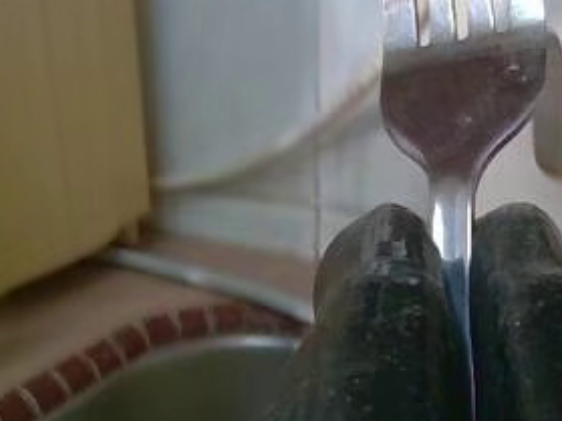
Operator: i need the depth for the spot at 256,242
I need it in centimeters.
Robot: Approximately 55.4 centimeters
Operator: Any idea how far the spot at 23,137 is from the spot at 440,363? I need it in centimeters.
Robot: Approximately 41.3 centimeters
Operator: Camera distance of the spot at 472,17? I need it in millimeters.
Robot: Approximately 120 millimeters
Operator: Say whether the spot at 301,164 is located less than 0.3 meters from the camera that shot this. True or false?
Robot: False
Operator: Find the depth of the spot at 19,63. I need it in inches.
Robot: Approximately 17.3 inches
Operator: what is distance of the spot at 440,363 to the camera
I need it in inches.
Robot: Approximately 2.6 inches
